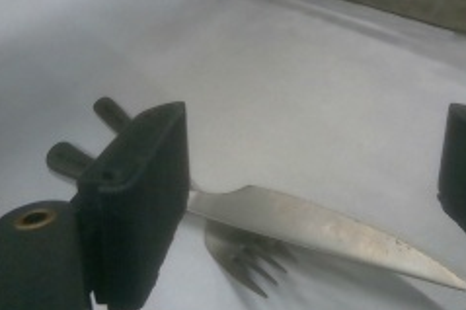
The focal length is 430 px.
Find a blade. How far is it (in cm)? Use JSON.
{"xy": [266, 213], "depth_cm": 18.0}
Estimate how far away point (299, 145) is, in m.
0.220
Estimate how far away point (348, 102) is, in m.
0.232
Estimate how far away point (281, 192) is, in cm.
20.4
